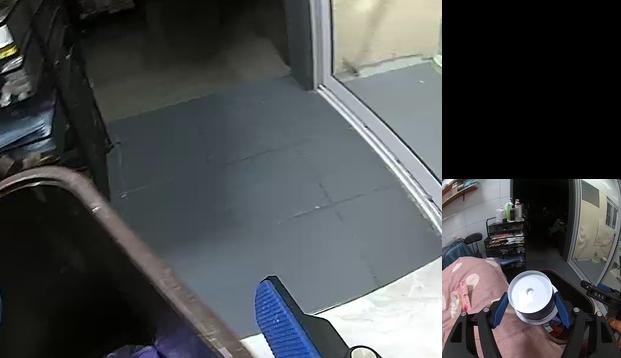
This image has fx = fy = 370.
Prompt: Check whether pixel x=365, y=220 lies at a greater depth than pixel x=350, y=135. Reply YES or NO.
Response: NO.

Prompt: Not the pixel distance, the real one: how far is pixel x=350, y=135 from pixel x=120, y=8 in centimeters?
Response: 232.8 cm.

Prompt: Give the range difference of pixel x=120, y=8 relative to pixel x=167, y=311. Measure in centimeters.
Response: 254.3 cm.

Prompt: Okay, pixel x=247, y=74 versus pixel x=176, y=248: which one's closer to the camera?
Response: Pixel x=176, y=248.

